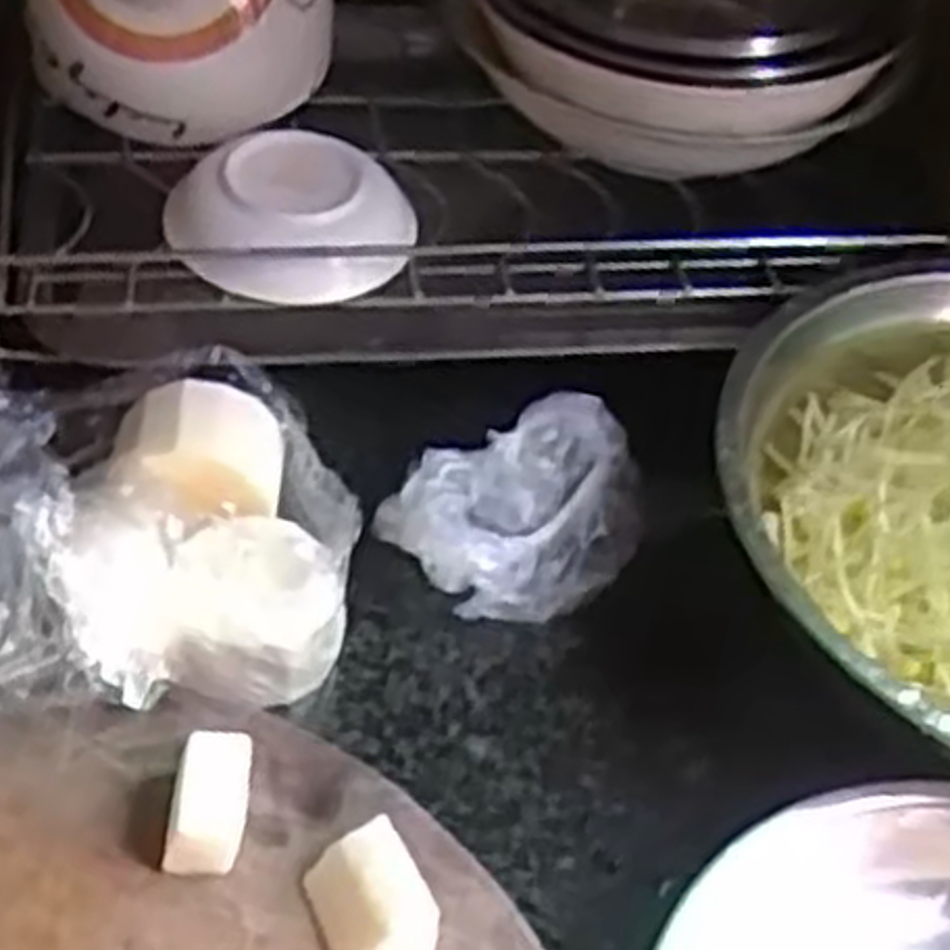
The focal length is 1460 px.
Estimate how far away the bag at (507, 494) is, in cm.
51.9
